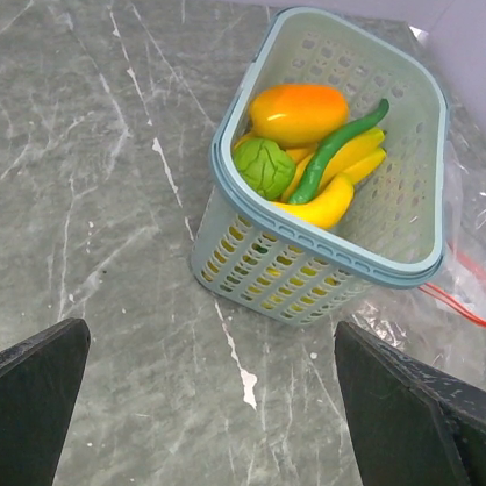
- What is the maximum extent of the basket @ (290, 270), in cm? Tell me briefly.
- Lengthwise, the basket @ (290, 270) comes in at around 30.5 cm.
